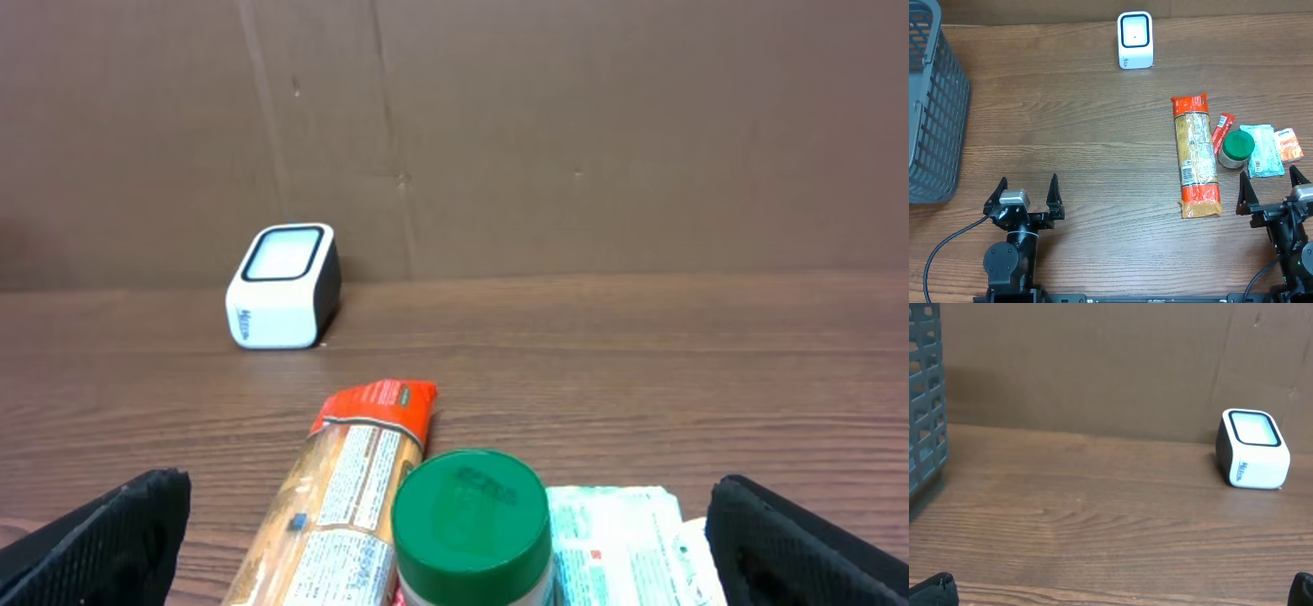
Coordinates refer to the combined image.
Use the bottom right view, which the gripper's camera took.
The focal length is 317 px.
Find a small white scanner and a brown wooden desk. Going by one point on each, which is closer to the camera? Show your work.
Small white scanner: pixel (1253, 449), depth ≈ 46.7 cm
Brown wooden desk: pixel (1097, 531), depth ≈ 37.0 cm
Comparison: 37.0 < 46.7
Answer: brown wooden desk
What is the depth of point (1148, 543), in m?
0.358
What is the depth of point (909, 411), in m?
0.307
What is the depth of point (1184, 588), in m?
0.306
